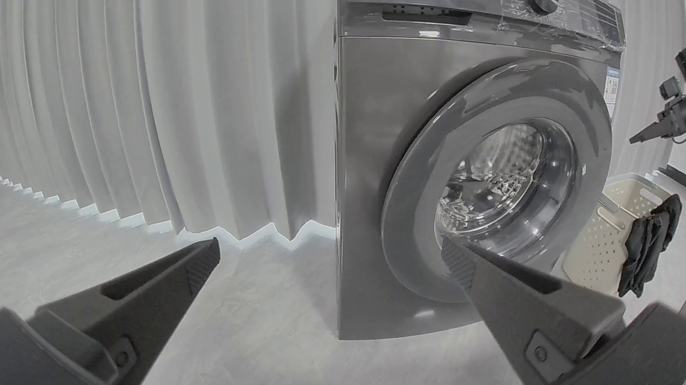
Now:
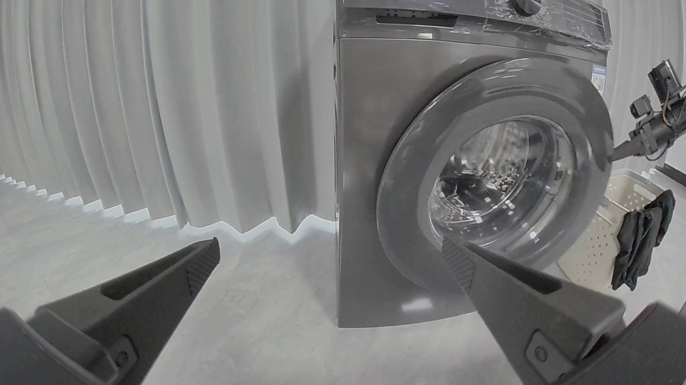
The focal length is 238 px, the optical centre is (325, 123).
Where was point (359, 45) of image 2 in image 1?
[362, 44]
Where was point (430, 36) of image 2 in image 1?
[438, 35]
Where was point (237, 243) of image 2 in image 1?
[234, 250]
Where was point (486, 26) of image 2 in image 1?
[502, 24]
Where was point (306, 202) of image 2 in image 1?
[305, 207]
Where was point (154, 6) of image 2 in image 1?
[148, 5]
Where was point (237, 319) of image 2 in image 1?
[234, 330]
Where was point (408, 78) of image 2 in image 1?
[417, 81]
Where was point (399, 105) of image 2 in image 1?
[407, 112]
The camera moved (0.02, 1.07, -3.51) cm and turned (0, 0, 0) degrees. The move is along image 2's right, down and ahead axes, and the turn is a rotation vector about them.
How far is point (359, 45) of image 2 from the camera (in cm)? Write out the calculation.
In image 1: (362, 44)
Lens distortion: small
With the camera's turn undone = (362, 44) rotated by (0, 0, 0) degrees = (362, 44)
Shift in x = 362 − 359 = 3 px, too small to triangulate
Depth by eye ≈ 32.3 cm
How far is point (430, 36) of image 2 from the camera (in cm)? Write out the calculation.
In image 1: (438, 35)
Lens distortion: too large to triangulate
Depth by eye ≈ 31.3 cm
